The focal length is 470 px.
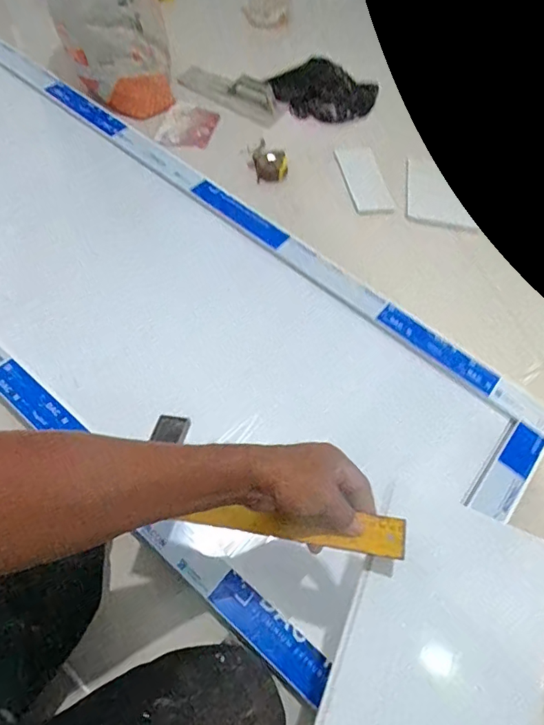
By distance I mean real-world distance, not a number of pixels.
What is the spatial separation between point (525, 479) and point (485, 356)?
0.852 feet

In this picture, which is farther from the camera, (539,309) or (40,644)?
(539,309)

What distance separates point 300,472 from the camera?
420mm

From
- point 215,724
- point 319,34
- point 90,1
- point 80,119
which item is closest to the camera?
point 215,724

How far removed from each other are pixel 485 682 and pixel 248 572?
32.4 centimetres

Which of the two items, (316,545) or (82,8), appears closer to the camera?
(316,545)

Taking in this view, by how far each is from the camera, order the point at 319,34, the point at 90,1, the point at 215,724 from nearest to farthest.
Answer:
the point at 215,724, the point at 90,1, the point at 319,34

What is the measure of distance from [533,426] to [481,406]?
89 mm

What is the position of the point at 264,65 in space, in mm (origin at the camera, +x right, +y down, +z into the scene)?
(-23, -857, 1357)

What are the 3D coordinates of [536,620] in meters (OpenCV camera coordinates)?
(0.264, 0.259, 0.471)

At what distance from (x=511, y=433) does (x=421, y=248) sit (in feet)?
1.403

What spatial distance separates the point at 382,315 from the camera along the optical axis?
88.4 cm

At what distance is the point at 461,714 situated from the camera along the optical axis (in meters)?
0.442

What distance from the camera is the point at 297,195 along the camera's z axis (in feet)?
3.426

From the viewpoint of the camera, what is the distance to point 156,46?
103.8 centimetres

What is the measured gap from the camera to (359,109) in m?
1.190

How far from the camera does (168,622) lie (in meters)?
0.651

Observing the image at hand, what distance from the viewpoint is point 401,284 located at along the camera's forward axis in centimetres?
97.2

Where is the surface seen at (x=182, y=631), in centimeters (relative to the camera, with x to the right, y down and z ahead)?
(-12.3, 37.0, 64.6)

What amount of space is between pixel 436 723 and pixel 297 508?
0.811 ft

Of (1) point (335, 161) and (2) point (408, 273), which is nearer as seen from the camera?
(2) point (408, 273)

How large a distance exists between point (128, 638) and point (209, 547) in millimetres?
157

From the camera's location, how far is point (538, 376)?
0.877 m
